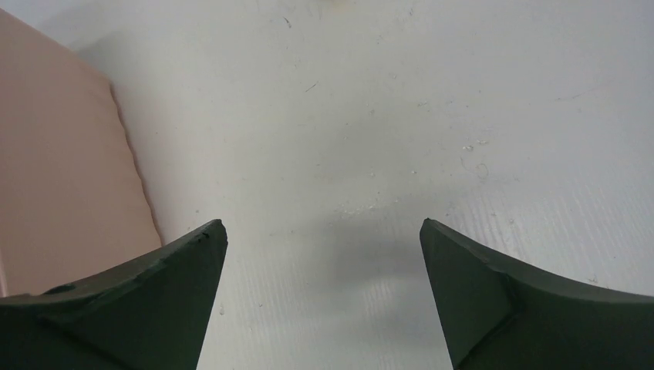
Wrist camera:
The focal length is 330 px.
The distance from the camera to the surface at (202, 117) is 30.0 centimeters.
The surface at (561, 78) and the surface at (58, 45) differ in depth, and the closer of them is the surface at (561, 78).
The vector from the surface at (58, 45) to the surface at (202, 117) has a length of 13.5 centimeters.
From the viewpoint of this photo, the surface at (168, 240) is 29.1 centimeters away.
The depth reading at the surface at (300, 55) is 28.0 centimeters.
